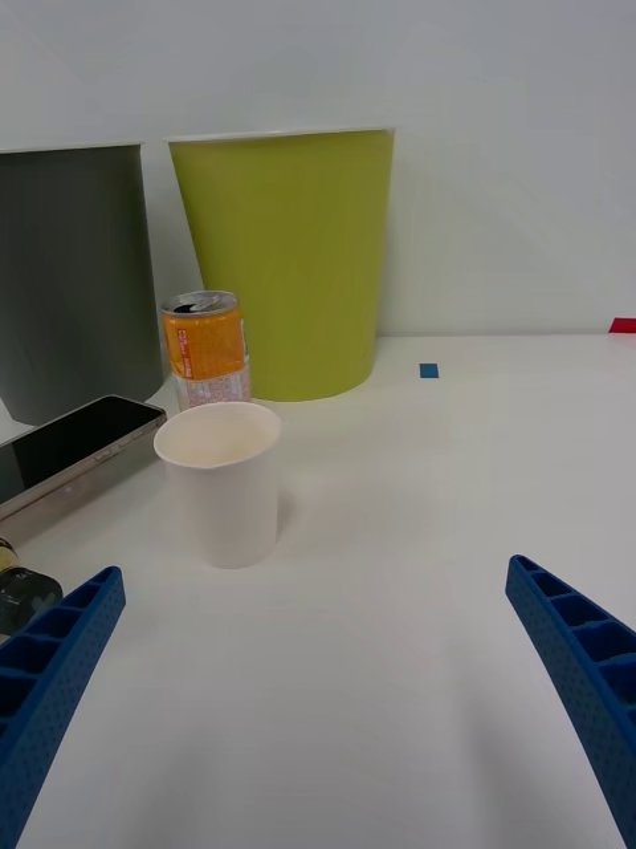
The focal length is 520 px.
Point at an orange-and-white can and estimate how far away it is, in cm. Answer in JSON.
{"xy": [206, 342], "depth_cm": 33.2}
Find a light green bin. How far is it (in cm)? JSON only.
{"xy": [301, 240], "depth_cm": 41.6}
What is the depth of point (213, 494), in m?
0.274
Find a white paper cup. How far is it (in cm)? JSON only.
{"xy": [224, 472], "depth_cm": 26.7}
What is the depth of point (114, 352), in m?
0.471
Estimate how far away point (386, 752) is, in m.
0.217
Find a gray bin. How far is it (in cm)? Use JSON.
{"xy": [78, 296], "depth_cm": 42.8}
